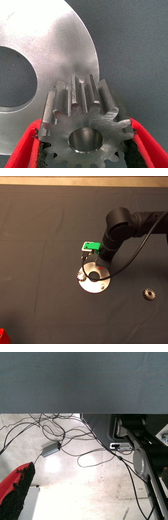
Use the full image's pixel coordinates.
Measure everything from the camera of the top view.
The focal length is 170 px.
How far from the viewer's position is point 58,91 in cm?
8.2

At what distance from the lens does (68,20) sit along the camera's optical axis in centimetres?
10.2

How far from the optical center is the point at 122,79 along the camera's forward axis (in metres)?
0.130

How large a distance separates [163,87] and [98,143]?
0.269ft

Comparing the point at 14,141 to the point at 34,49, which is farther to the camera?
the point at 14,141

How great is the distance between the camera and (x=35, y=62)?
4.35 inches

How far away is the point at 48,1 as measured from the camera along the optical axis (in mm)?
97

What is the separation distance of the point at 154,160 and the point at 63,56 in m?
0.075

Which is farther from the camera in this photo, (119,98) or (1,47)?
(1,47)

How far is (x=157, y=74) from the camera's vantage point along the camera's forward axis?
0.431 ft

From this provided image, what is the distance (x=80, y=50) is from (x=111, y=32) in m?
0.025

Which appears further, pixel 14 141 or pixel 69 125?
pixel 14 141

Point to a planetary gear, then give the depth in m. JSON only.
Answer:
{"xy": [84, 122], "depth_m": 0.072}

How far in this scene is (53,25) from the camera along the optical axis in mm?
102

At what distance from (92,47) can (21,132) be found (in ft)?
0.279

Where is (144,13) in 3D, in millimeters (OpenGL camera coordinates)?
(38, 46, -113)

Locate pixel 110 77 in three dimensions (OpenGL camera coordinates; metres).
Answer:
(0.019, 0.005, -0.129)

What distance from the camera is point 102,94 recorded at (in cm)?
8.0
